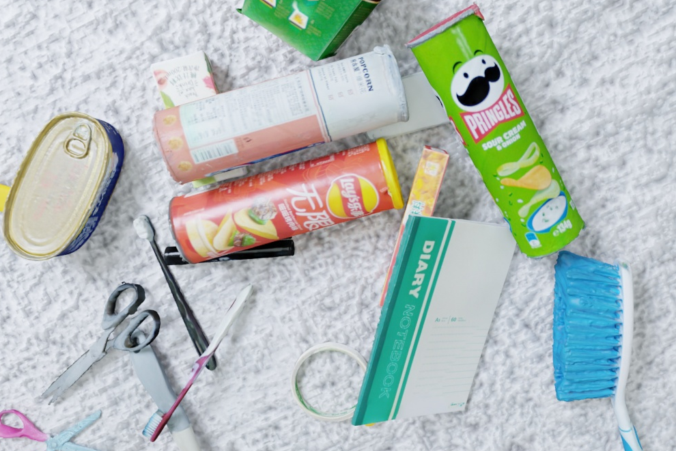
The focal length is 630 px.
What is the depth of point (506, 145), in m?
0.548
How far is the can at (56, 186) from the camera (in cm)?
61.1
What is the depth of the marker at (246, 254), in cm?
64.6
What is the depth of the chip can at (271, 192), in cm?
60.7
